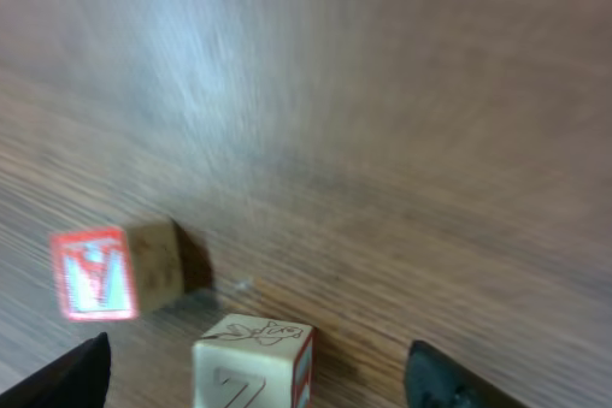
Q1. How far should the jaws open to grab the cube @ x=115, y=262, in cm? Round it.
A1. 3 centimetres wide.

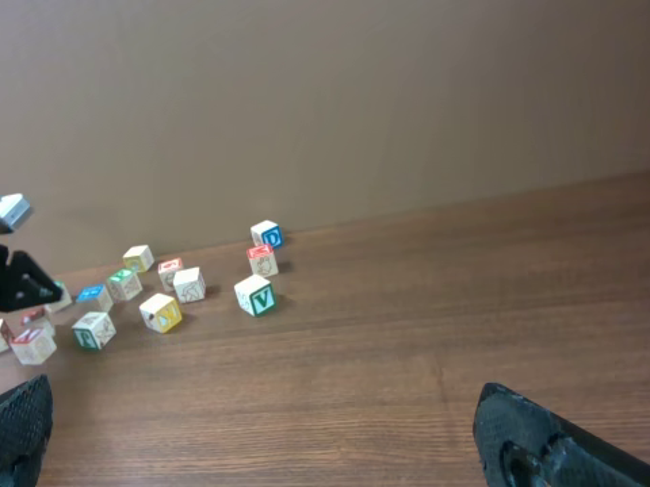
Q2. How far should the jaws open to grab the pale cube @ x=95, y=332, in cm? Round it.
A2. 4 centimetres wide.

